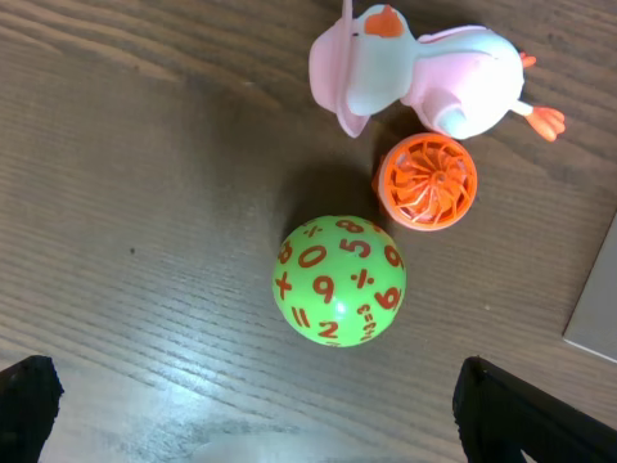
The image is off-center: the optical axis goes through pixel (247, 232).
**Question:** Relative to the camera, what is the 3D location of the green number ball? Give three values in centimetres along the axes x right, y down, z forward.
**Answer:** (4.0, 1.6, 18.3)

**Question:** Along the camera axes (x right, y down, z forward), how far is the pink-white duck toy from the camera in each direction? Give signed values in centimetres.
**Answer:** (9.5, -7.6, 19.6)

